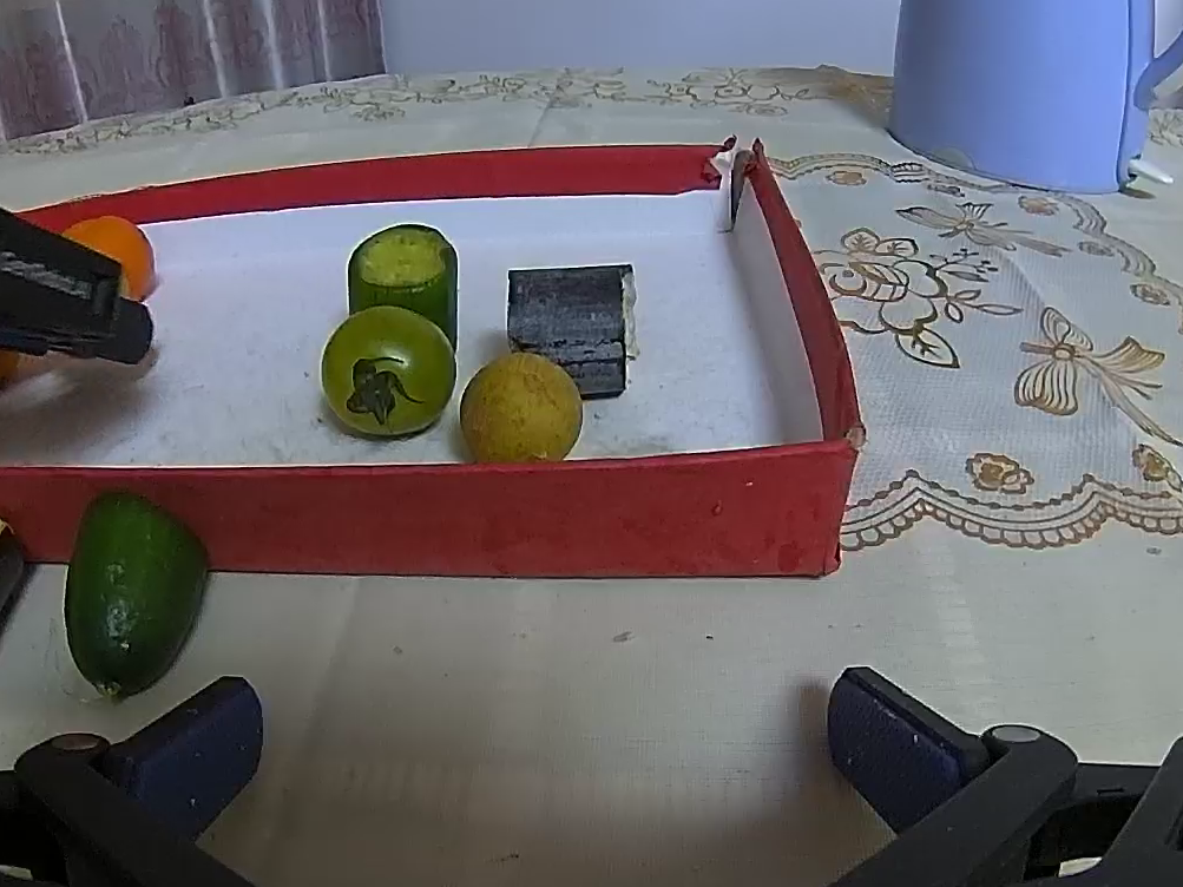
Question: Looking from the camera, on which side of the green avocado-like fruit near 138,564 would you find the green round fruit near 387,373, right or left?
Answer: right

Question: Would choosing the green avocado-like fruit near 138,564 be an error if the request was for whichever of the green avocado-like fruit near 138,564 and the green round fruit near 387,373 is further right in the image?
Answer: yes

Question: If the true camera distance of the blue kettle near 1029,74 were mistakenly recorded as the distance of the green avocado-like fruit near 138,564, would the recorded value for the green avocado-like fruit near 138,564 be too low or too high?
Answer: too high

